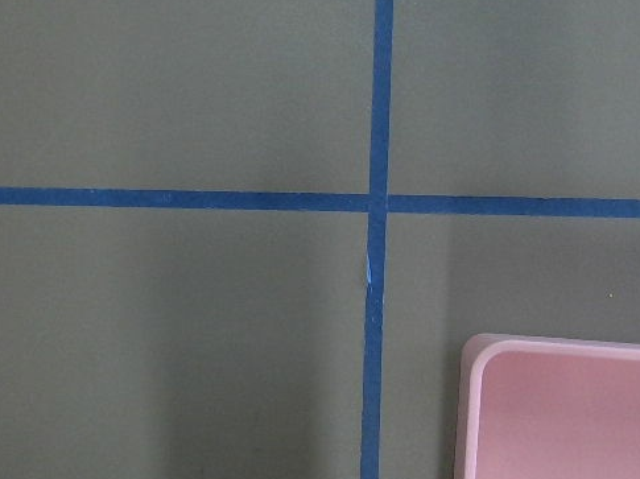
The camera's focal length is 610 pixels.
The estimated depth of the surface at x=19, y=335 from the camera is 36.0 centimeters.
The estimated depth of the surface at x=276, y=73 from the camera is 34.7 centimeters.
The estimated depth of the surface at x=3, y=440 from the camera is 36.0 centimeters.
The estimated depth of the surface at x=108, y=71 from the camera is 35.8 centimeters.
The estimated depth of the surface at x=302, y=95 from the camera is 34.5 centimeters.
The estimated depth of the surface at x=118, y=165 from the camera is 35.6 centimeters.
